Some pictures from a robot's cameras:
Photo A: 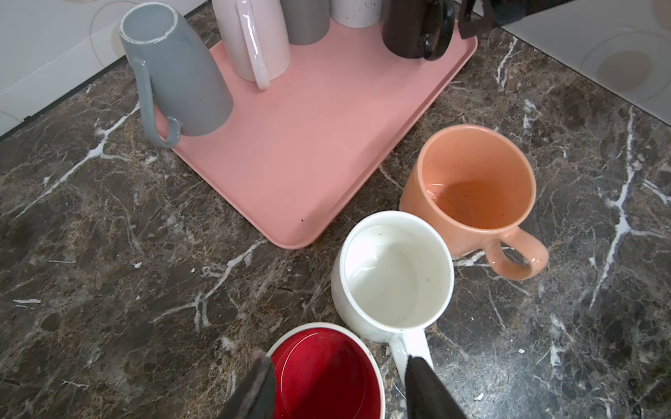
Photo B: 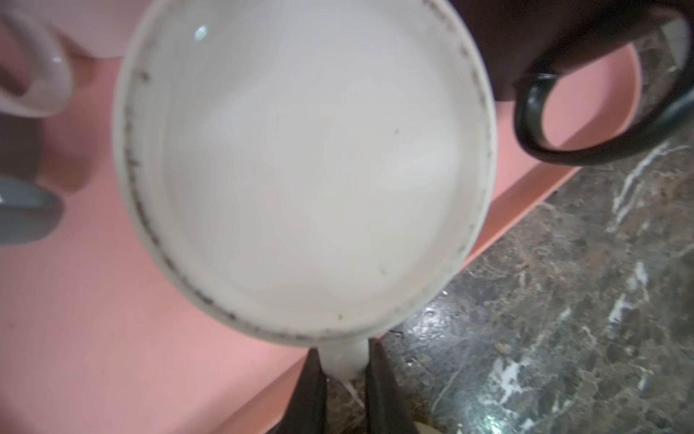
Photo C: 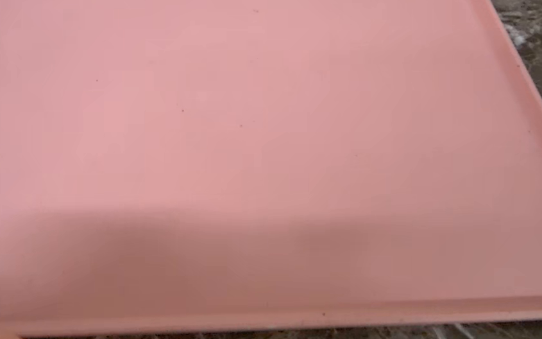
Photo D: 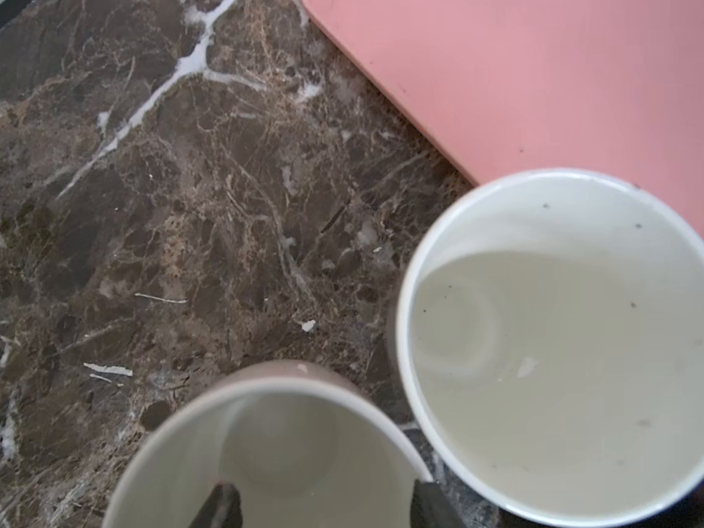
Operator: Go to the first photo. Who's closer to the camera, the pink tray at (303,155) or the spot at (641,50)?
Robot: the pink tray at (303,155)
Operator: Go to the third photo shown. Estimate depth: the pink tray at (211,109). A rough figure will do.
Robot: about 26 cm
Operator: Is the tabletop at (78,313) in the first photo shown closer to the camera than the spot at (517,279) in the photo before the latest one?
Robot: no
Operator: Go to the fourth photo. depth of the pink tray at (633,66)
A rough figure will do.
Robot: about 22 cm
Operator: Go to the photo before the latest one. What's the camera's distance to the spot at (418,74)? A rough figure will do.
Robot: about 27 cm
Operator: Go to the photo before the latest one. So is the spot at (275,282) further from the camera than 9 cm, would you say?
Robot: yes
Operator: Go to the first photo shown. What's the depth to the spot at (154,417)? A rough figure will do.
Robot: about 23 cm
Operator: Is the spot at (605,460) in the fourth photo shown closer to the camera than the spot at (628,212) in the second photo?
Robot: yes
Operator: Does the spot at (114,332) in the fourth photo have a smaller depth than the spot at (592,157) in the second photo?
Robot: no
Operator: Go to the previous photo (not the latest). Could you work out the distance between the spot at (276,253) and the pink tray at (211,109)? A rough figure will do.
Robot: about 9 cm
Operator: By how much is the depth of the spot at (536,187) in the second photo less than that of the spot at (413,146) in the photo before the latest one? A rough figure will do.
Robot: 11 cm
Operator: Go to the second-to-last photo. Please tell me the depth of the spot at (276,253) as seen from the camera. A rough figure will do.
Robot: about 22 cm
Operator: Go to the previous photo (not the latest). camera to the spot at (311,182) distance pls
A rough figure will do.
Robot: about 24 cm
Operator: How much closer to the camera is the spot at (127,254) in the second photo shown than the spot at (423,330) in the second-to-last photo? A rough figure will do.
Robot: 8 cm
